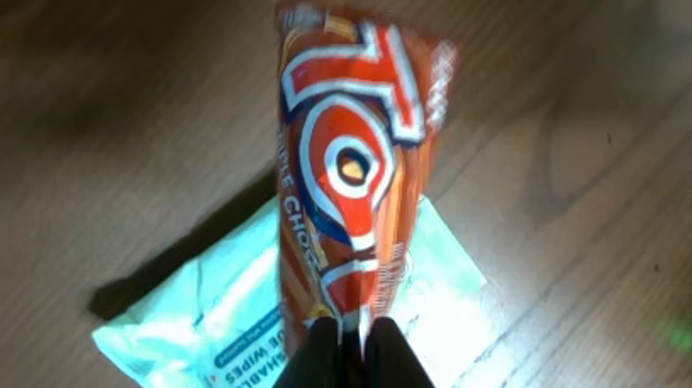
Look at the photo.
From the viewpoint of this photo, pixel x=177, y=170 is 21 centimetres away.
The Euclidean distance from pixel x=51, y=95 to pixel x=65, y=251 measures 6 centimetres.
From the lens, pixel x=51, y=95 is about 19 centimetres away.
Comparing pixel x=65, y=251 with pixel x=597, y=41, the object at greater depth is pixel x=597, y=41.
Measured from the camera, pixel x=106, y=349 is 20 centimetres away.
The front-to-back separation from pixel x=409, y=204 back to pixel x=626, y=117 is 16 centimetres.
